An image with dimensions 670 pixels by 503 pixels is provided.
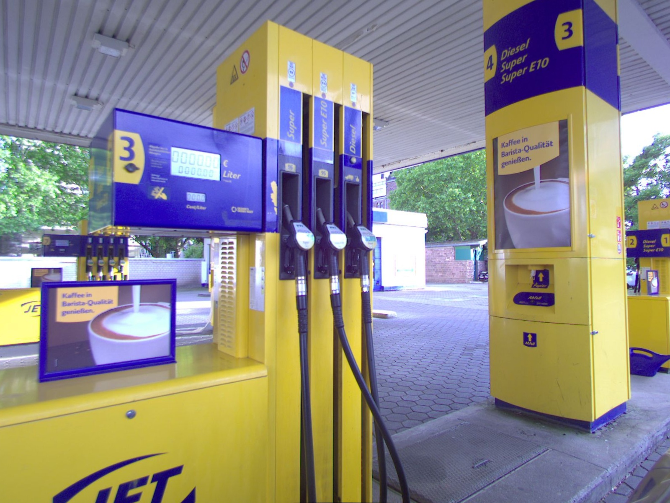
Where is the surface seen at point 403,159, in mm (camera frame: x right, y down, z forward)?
(2244, -2893, 13488)

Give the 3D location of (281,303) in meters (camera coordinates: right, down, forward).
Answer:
(-2.00, 1.87, 15.56)

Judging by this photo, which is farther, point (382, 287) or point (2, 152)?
point (2, 152)

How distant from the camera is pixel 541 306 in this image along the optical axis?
1574cm

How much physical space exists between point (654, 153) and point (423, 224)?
44.3 feet

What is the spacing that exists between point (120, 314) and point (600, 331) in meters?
10.1

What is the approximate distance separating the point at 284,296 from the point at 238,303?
1087 cm

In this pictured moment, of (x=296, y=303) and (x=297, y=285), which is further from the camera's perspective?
(x=297, y=285)

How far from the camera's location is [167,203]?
1223 mm

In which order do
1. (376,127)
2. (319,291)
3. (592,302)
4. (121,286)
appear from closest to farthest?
(376,127), (121,286), (319,291), (592,302)

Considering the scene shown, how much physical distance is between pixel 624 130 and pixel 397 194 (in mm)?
43920

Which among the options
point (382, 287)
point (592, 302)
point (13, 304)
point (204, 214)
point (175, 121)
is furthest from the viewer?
point (382, 287)

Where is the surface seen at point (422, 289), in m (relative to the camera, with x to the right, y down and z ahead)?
(5.25, 2.15, 24.70)

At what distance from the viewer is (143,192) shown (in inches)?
53.5

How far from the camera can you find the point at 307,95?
145 cm

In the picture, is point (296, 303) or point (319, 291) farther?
point (296, 303)

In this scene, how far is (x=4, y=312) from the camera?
6542 millimetres

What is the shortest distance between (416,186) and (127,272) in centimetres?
3541

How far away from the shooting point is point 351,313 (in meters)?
10.8

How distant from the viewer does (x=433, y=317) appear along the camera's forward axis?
11.4 metres

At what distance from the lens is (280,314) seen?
11.9m

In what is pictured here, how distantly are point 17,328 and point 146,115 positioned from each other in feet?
22.9

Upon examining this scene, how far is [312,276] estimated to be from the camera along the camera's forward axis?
66.9ft
